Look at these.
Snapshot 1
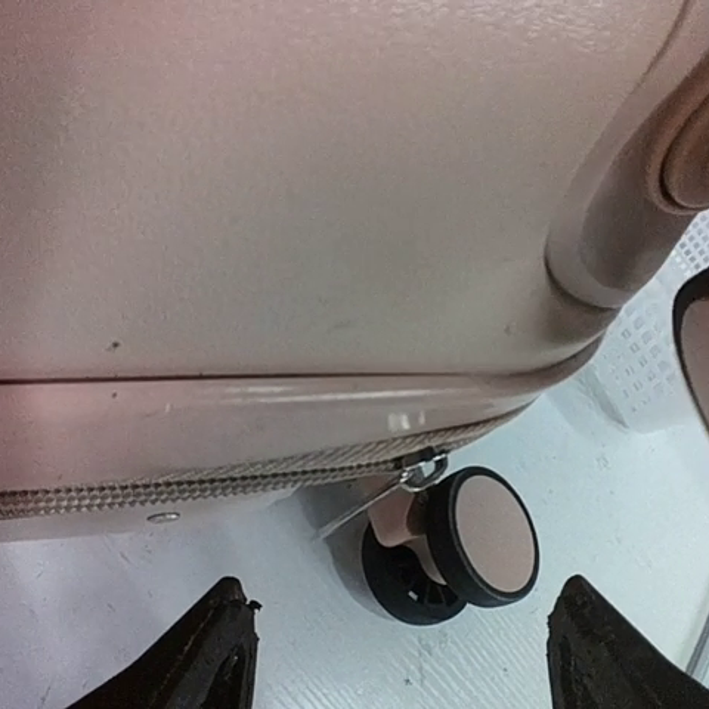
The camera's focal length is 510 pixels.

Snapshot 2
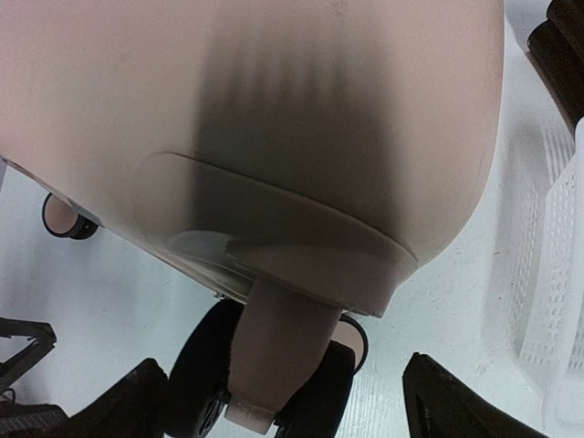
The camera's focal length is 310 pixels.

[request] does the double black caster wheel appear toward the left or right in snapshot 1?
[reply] right
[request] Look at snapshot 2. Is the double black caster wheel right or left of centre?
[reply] left
